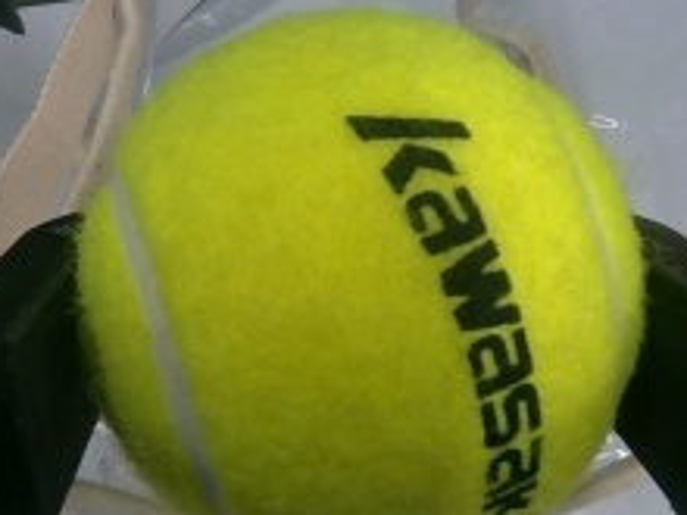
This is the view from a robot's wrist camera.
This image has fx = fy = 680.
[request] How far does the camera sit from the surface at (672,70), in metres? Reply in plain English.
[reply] Its depth is about 0.373 m.
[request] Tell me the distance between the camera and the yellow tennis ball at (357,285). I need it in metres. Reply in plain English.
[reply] 0.060 m from the camera.
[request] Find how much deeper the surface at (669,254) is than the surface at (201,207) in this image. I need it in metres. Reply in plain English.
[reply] By about 0.026 m.
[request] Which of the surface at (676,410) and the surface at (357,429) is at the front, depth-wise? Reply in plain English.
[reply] The surface at (357,429) sits closer.
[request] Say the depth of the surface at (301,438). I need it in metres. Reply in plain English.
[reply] Approximately 0.061 m.
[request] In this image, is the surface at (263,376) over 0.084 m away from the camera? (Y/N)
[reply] N.
